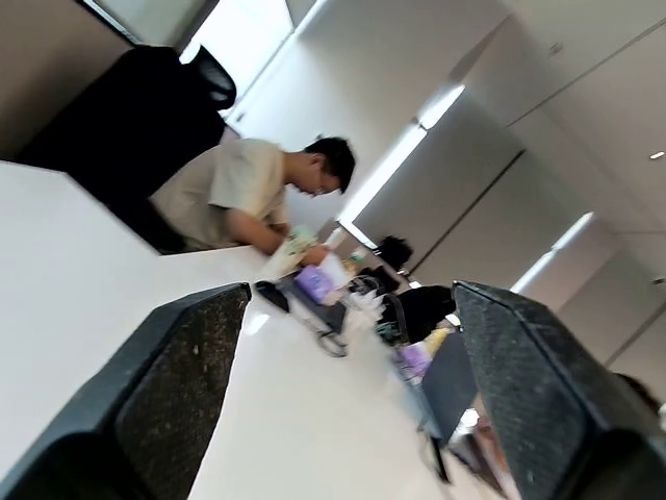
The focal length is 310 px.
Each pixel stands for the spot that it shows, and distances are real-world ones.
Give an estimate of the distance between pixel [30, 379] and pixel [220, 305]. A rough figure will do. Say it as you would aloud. eleven inches
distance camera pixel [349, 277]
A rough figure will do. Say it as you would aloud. thirty-seven inches
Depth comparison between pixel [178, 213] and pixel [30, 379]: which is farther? pixel [178, 213]
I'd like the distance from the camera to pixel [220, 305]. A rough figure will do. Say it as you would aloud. three inches
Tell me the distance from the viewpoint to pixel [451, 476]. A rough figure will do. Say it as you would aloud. twenty-five inches
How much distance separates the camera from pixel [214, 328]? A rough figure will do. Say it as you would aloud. three inches
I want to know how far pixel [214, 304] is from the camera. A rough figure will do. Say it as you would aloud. three inches
